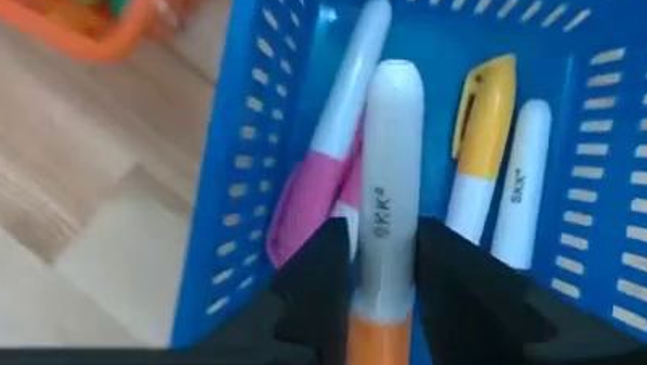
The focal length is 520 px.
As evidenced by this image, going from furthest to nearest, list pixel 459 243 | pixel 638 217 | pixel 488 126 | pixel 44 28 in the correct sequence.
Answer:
1. pixel 488 126
2. pixel 638 217
3. pixel 44 28
4. pixel 459 243

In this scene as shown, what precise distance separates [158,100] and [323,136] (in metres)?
0.056

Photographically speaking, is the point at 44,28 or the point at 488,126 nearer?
the point at 44,28

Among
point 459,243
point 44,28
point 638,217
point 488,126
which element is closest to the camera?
point 459,243

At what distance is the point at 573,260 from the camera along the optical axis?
0.513ft

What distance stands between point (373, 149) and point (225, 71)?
38 millimetres

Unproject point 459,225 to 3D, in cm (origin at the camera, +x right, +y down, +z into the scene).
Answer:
(4.1, 1.3, 16.0)

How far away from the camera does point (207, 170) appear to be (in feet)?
0.370

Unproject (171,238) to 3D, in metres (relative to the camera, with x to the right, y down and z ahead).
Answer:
(-0.049, 0.018, 0.170)

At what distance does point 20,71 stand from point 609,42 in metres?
0.182

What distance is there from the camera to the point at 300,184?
0.512 feet

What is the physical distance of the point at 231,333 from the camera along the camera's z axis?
6.3 centimetres

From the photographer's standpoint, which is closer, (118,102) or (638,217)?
(638,217)

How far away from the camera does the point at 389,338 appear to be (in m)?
0.104

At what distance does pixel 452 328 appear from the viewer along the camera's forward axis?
0.083m

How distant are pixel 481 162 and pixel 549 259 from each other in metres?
0.038

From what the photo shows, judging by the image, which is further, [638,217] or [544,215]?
[544,215]

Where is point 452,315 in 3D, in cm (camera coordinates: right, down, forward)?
(2.0, 2.0, 8.2)

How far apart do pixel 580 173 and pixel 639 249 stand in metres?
0.033

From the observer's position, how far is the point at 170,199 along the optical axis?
6.67 inches

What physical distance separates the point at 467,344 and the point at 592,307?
0.087 meters

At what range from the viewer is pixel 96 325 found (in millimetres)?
172

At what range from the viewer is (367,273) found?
102mm
